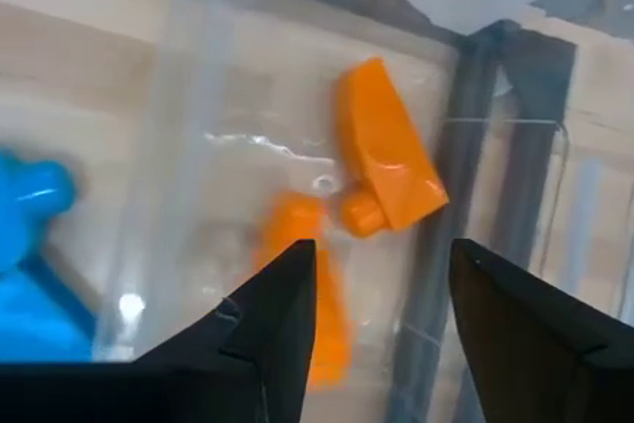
Prompt: If the picture were mirrored horizontally, on which side of the blue block located at (27, 322) would the orange block located at (398, 195) show up, left or right?
Response: left

Prompt: If a tape measure were stretched from the orange block located at (398, 195) to the blue block located at (27, 322), which way would it unroll in the image, right or left?
Response: left

